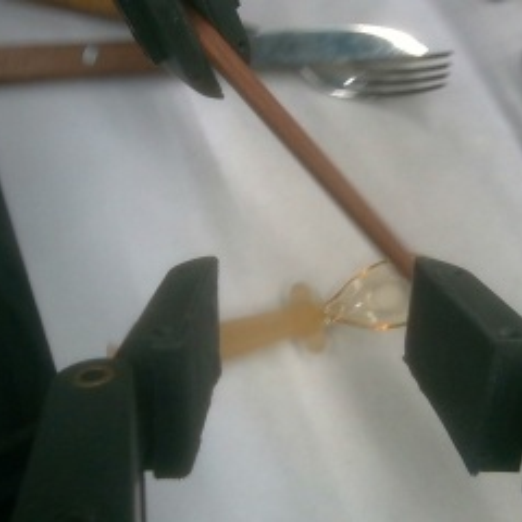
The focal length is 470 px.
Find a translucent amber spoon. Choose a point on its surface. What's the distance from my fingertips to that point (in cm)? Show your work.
Where the fingertips would meet: at (308, 288), depth ≈ 11.2 cm
Translucent amber spoon: at (368, 305), depth ≈ 19.3 cm
Ahead = object depth − fingertip depth = 19.3 − 11.2 = 8.1 cm
Right of the fingertips ≈ 3.1 cm
Down from the fingertips ≈ 1.2 cm
Total distance = √(ahead² + right² + down²) = √(8.1² + 3.1² + 1.2²) = 8.8 cm
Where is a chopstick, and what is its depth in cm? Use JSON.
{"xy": [225, 59], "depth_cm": 15.1}
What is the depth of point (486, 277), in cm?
19.8
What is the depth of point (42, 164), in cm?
19.9
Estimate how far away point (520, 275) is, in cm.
19.9
